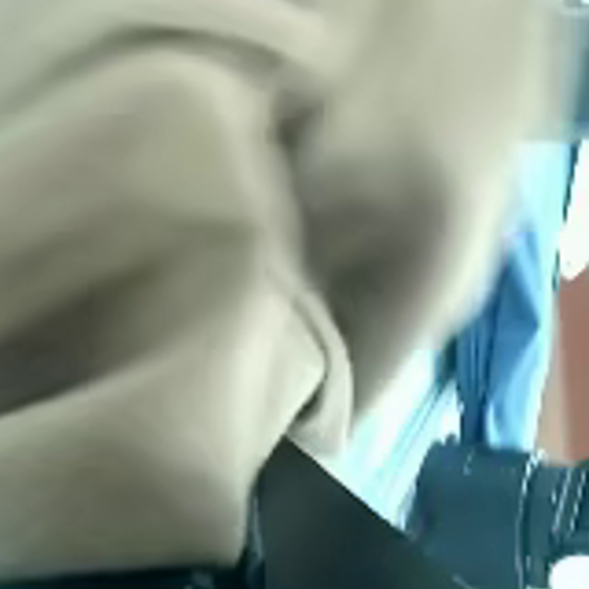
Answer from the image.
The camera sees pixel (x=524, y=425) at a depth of 0.685 m.
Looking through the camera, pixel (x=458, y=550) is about 0.585 m away.
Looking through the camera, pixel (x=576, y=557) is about 0.560 m away.
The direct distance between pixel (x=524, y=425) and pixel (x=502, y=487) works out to 0.103 m.
